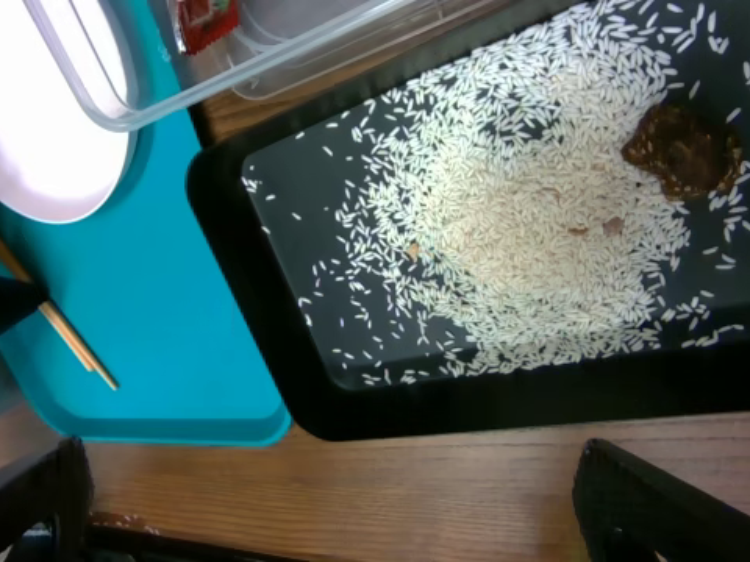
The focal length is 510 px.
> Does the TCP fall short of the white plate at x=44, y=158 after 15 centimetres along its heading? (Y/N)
Y
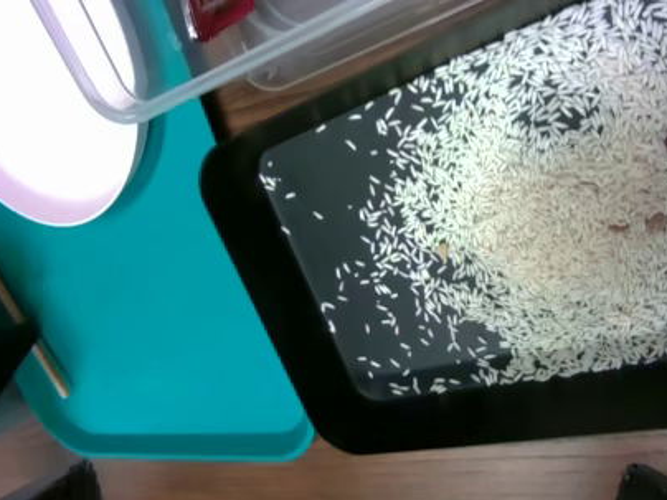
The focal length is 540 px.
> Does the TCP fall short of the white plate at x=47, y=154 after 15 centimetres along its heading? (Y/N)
Y
